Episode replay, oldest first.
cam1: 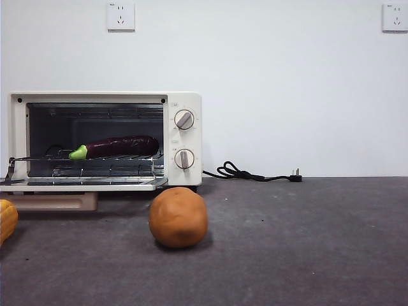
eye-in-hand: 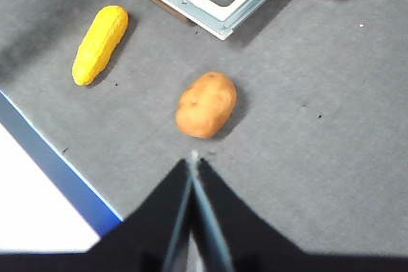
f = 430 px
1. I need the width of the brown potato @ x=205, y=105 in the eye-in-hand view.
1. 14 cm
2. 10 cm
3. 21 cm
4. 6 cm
4
